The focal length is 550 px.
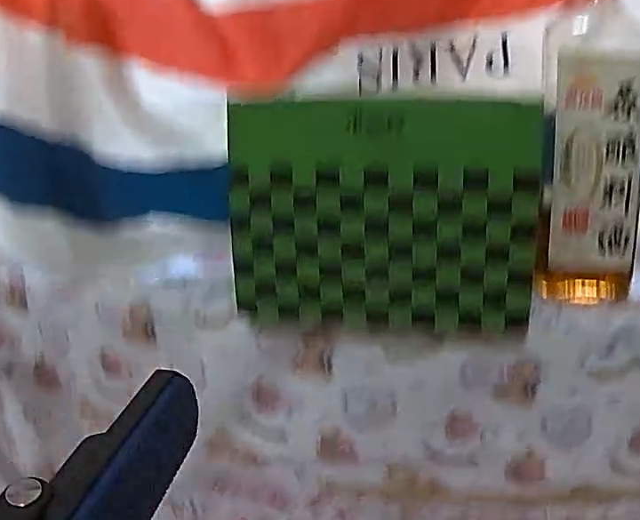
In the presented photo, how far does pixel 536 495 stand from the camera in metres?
0.343

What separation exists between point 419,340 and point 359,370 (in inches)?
1.73

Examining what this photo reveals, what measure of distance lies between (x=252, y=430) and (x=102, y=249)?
173 millimetres

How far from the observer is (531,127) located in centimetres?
25.8

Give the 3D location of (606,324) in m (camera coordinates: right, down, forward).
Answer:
(0.174, 0.043, 0.301)

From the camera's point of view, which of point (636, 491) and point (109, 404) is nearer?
point (636, 491)

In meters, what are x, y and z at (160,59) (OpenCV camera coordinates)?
(-0.115, -0.135, 0.351)

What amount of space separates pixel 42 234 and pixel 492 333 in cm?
32.3

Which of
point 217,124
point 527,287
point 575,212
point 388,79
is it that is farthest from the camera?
point 388,79

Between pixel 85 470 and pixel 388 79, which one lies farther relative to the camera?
pixel 388 79

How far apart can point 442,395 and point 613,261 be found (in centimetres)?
14.2

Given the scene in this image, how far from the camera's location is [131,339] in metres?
0.384

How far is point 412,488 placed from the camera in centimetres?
36.3

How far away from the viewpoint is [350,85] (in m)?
0.409

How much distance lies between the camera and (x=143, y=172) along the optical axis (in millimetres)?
376

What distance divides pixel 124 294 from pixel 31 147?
0.432 ft

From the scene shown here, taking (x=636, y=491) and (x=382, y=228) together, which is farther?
(x=636, y=491)

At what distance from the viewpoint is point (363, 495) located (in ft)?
1.209

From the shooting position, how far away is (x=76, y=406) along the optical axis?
42.1 centimetres

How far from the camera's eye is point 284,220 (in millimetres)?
305

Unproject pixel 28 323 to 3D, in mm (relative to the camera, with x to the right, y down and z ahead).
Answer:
(-248, 56, 412)

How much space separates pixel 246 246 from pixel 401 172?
10.0cm

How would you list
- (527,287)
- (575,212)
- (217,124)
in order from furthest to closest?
(217,124), (575,212), (527,287)
